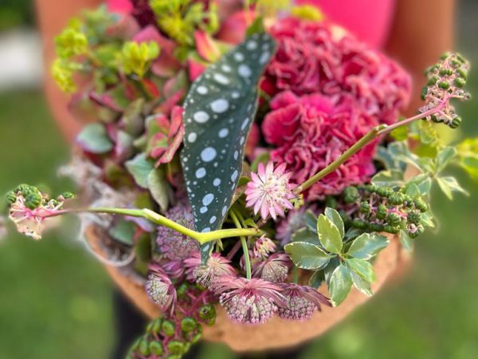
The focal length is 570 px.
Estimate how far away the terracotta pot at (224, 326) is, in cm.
51.9
